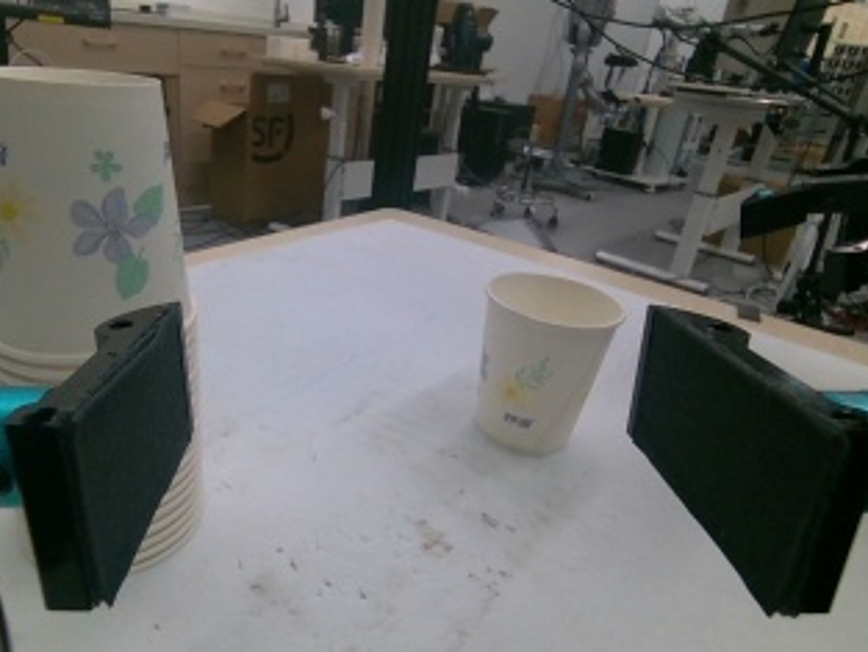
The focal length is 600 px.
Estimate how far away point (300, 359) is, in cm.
39.2
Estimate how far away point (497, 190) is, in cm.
375.8
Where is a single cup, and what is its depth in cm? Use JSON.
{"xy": [539, 362], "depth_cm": 29.4}
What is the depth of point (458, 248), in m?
0.647
